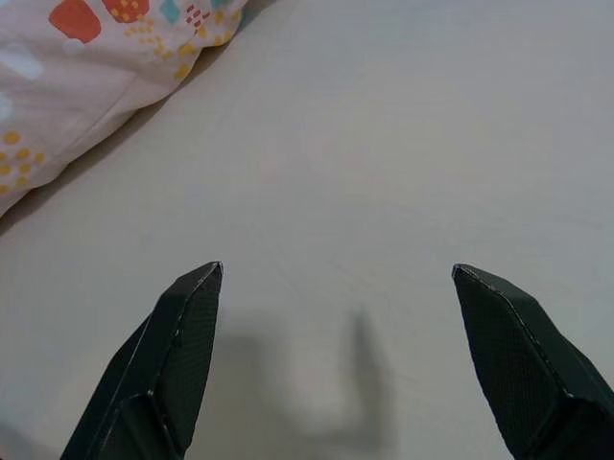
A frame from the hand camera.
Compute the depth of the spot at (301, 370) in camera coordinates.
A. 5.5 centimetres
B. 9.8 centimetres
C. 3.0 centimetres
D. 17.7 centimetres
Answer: D.
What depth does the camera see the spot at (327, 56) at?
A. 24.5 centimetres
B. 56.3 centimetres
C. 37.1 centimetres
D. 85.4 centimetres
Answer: C.
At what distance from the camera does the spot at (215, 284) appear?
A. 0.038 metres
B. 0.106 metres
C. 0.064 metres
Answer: B.
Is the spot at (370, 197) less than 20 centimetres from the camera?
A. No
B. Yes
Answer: A.
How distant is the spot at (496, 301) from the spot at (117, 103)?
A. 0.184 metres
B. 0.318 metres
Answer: B.
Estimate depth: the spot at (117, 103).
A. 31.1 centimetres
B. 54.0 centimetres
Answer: A.
